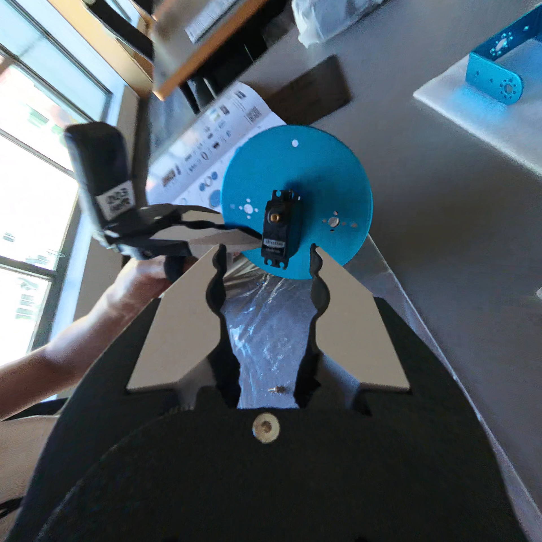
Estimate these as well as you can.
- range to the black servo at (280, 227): 6.0 inches
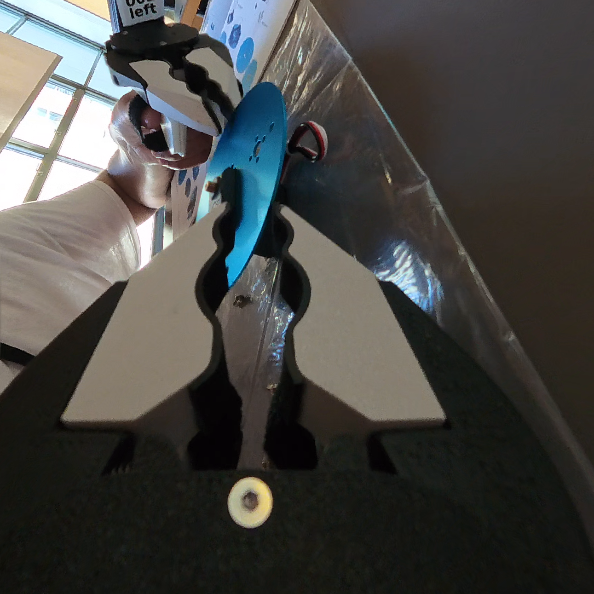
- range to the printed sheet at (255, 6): 12.9 inches
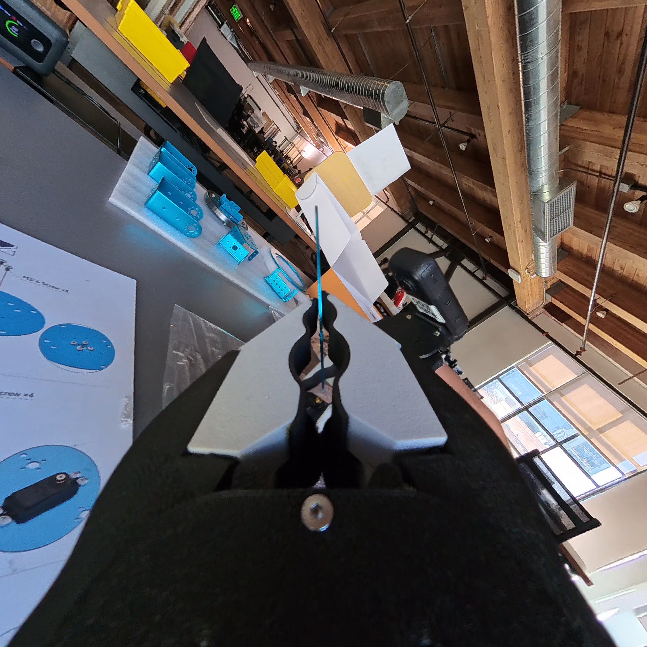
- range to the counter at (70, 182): 9.9 inches
